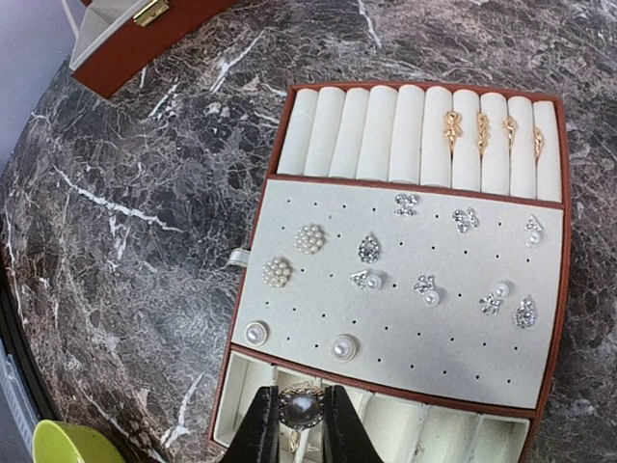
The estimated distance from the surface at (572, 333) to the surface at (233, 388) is 17.4 centimeters.
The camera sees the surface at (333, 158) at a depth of 16.6 centimeters.
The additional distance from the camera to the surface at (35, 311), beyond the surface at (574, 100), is 15.0 centimeters.
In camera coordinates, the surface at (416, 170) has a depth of 14.7 centimeters.
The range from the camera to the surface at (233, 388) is 15.6 centimeters.
